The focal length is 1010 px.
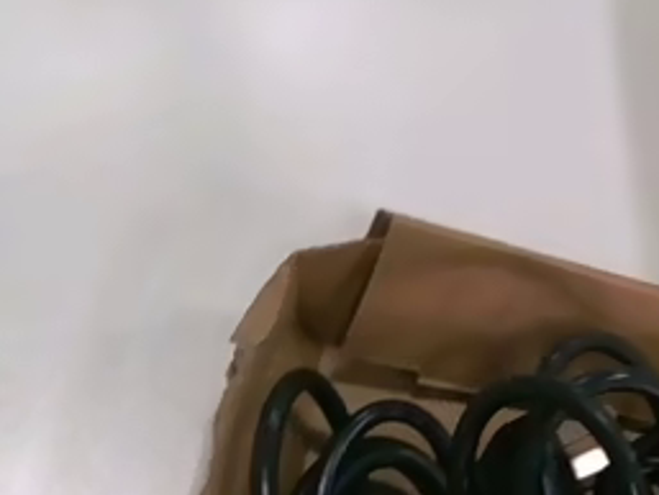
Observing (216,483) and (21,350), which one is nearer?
(216,483)

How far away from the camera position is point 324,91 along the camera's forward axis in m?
0.386

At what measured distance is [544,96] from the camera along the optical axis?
409 mm

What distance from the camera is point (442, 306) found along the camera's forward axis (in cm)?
29.8

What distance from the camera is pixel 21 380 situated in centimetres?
30.5

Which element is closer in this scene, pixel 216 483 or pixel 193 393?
pixel 216 483

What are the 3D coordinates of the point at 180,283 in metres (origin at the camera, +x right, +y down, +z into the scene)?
(-0.046, 0.012, 0.331)

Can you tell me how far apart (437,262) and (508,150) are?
117 mm

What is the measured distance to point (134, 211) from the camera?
1.123 ft

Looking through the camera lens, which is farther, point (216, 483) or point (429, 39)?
point (429, 39)

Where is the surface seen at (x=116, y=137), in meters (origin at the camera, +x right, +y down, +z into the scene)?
(-0.069, -0.036, 0.357)

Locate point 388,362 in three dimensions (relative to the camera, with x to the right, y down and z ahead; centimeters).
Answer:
(1.9, 3.6, 31.4)

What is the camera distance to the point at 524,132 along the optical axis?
1.299ft

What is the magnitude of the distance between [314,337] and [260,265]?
37mm

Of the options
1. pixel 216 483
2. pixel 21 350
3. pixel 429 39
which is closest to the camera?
pixel 216 483

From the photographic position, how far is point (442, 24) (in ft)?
1.371

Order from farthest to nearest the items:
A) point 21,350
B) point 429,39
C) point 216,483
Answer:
point 429,39, point 21,350, point 216,483

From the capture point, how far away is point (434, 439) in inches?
11.63

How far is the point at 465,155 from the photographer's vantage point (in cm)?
38.4

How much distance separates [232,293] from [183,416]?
0.045m

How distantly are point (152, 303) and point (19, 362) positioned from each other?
1.65 inches

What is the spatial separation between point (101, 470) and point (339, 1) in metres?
0.210

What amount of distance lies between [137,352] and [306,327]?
0.051 m
